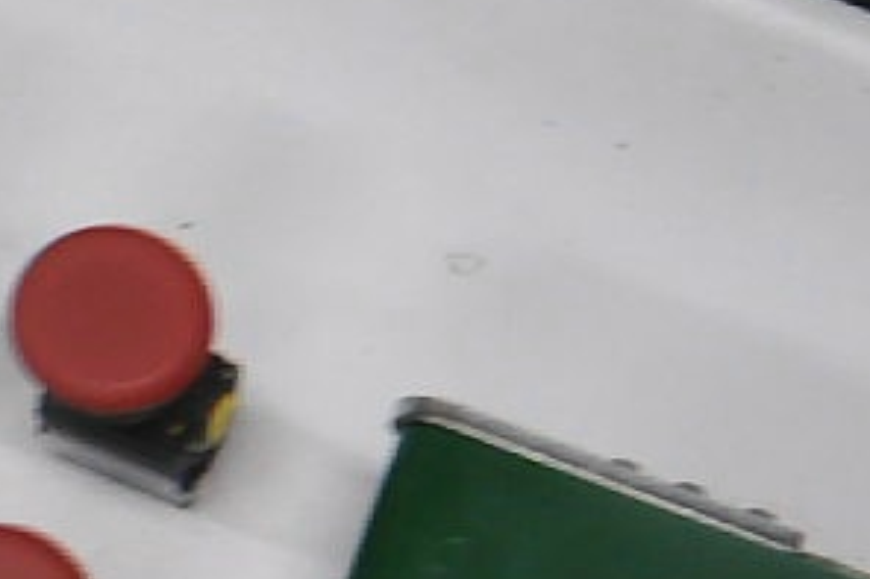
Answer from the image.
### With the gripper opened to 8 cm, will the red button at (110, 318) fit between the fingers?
yes

